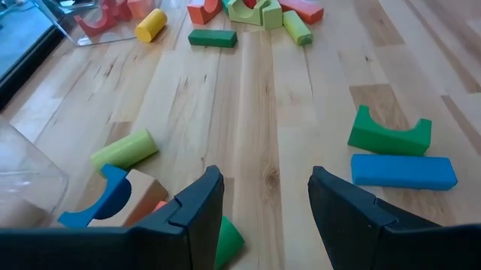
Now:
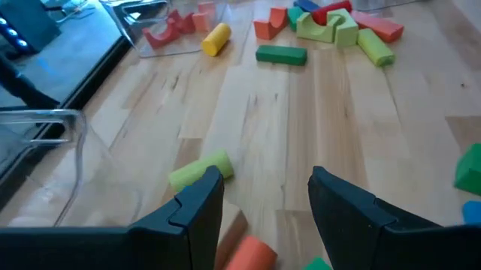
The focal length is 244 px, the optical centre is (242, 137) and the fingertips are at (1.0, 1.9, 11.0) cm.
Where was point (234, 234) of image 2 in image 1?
[152, 201]
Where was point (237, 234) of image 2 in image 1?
[155, 201]
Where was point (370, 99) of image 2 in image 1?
[288, 75]
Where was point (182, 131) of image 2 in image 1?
[113, 116]
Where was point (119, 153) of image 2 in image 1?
[46, 142]
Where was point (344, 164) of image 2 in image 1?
[260, 134]
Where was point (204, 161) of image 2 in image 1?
[126, 141]
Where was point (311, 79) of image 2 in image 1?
[239, 60]
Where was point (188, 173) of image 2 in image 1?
[109, 154]
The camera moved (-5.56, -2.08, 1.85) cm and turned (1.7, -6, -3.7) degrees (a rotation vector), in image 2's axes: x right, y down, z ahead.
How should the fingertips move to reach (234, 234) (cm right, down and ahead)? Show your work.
Same point in image 1: (152, 201)
Lens distortion: small
With the camera's turn undone = (152, 201) rotated by (-1.7, 6, 3.7) degrees = (175, 202)
Shift in x = 175 - 234 = -59 px
Pixels from centre = 175 - 242 = -67 px
Depth = (focal length × move right - pixels from centre × move ahead) / shift = (244 × (-5.56) - (-67) × 1.85) / (-59) = (-1356.64 - (-123.95)) / (-59) = -1232.69 / (-59) = 20.9 cm
Right of the camera = (x - centre x) × depth / focal length = (234 - 242) × 20.9 / 244 = -0.7 cm
Down from the camera = (y - centre y) × depth / focal length = (234 - 137) × 20.9 / 244 = 8.3 cm
From the fingertips = (right, down, depth) - fingertips = (-0.7, 8.3, 20.9) - (1.0, 1.9, 11.0) = (-1.7, 6.4, 9.9) cm
Would closing now pinch that exact spot? no
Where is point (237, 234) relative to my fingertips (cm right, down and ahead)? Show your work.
Same point in image 1: (155, 201)
Lens distortion: small
With the camera's turn undone = (155, 201) rotated by (-1.7, 6, 3.7) degrees = (178, 202)
Shift in x = 178 - 237 = -59 px
Pixels from centre = 178 - 242 = -64 px
Depth = (focal length × move right - pixels from centre × move ahead) / shift = (244 × (-5.56) - (-64) × 1.85) / (-59) = (-1356.64 - (-118.4)) / (-59) = -1238.24 / (-59) = 21.0 cm
Right of the camera = (x - centre x) × depth / focal length = (237 - 242) × 21.0 / 244 = -0.4 cm
Down from the camera = (y - centre y) × depth / focal length = (234 - 137) × 21.0 / 244 = 8.3 cm
From the fingertips = (right, down, depth) - fingertips = (-0.4, 8.3, 21.0) - (1.0, 1.9, 11.0) = (-1.4, 6.4, 10.0) cm
Would closing now pinch that exact spot? no
